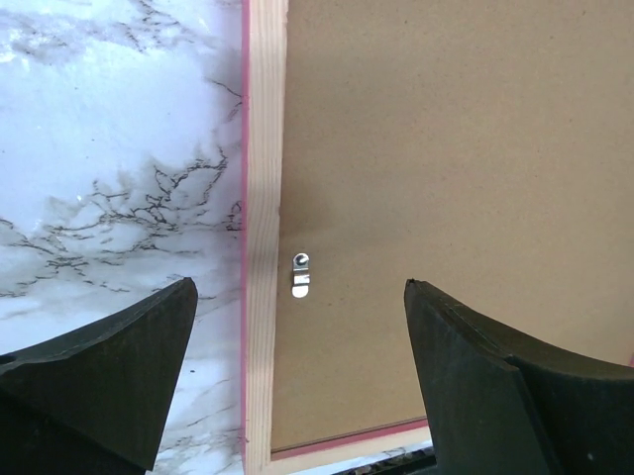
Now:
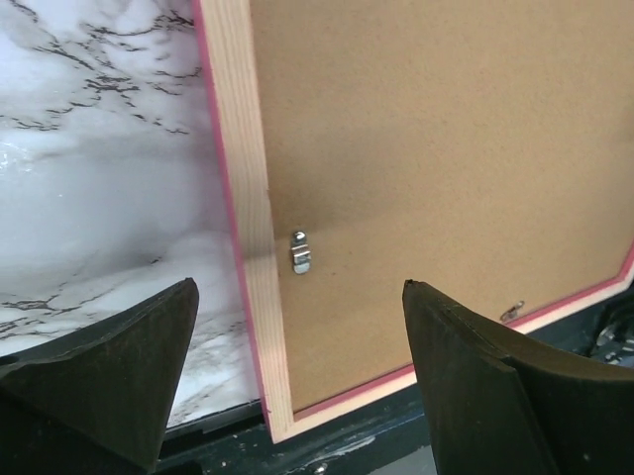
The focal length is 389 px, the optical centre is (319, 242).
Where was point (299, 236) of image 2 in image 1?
moved
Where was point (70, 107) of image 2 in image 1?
[35, 279]
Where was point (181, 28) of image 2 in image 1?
[120, 220]
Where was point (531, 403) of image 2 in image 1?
on the gripper
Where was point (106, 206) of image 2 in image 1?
hidden
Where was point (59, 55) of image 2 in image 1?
[28, 247]
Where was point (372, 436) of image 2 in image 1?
out of view
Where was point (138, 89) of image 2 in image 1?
[87, 263]
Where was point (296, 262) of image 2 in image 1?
moved
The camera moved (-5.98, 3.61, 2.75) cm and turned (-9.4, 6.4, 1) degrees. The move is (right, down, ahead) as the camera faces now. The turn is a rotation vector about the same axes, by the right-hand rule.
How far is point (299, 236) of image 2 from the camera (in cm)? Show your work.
In image 1: it moved, so can't triangulate
Depth: about 18.4 cm
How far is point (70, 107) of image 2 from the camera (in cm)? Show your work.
In image 1: (35, 279)
Lens distortion: small
Without the rotation = (35, 279) rotated by (9.4, -6.4, -1) degrees = (-36, 221)
Shift in y = 221 - 107 = 114 px
Pixels from centre = 221 - 242 = -21 px
Depth = (focal length * move down - pixels from centre * move ahead) / shift = (389 * 3.61 - (-21) * 2.75) / 114 = (1404.29 - (-57.75)) / 114 = 1462.04 / 114 = 12.8 cm
